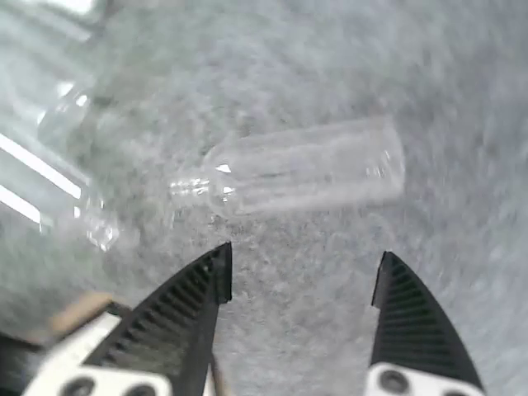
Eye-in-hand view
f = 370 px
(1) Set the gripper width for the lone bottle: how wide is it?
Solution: 1.8 in
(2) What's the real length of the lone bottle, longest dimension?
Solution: 5.3 in
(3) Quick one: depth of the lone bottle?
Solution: 8.4 in
